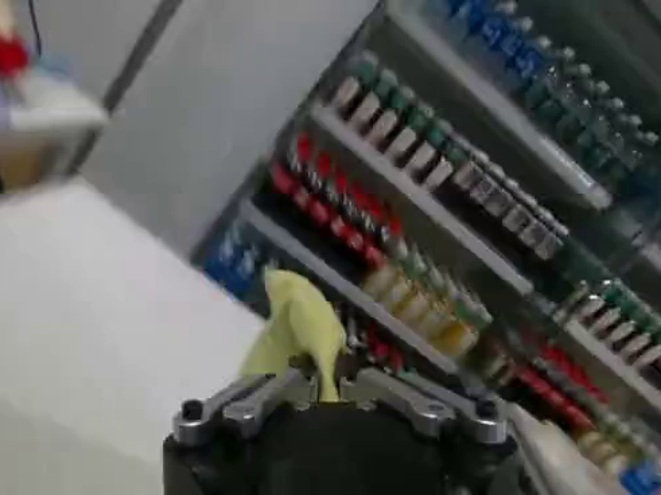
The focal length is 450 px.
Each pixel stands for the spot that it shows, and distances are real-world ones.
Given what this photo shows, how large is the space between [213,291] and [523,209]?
1094 mm

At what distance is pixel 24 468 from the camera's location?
0.903 feet

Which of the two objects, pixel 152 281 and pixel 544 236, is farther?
pixel 544 236

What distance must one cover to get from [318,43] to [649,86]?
1.070 m

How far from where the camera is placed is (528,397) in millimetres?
1584

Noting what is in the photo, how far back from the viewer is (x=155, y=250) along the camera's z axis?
61.3 centimetres

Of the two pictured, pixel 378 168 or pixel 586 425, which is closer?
pixel 378 168

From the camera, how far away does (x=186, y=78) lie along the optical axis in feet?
5.677

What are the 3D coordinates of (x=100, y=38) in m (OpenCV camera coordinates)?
(-0.904, -0.822, 1.682)

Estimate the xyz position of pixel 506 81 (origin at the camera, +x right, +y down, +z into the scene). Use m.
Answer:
(0.514, -0.487, 1.343)

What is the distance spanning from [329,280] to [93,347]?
998 millimetres

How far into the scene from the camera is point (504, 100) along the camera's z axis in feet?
4.229

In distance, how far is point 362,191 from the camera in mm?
1485

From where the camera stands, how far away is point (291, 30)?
1691mm

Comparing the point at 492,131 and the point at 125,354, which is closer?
the point at 125,354

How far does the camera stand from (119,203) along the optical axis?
1863 mm

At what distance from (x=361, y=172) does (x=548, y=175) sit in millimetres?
613
